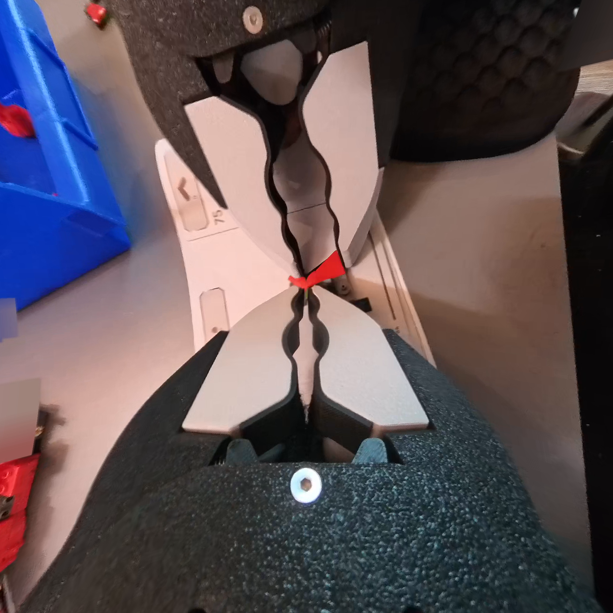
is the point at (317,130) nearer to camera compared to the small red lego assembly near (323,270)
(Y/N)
Y
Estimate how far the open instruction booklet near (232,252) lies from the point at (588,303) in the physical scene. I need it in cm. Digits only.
20.6
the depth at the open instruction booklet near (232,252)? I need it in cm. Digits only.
17.3
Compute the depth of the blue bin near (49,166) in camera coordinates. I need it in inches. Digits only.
5.6
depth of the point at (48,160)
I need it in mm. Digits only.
142
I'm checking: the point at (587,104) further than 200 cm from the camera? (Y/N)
N
